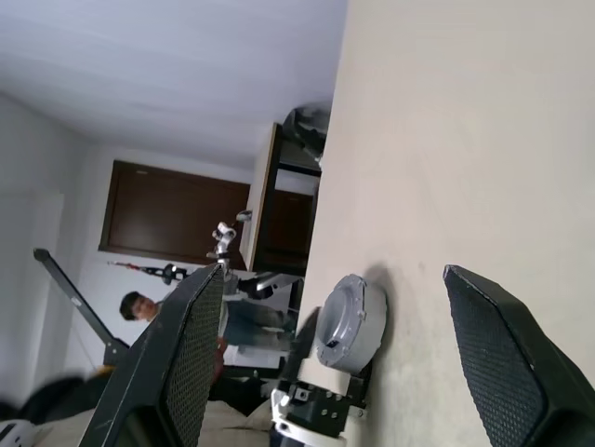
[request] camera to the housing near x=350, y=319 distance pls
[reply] 13.0 in
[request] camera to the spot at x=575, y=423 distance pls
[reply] 2.4 in
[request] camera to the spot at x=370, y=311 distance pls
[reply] 12.8 in
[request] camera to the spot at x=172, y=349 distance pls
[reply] 2.7 in
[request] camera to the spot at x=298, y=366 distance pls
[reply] 13.5 in
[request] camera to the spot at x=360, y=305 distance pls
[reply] 12.8 in
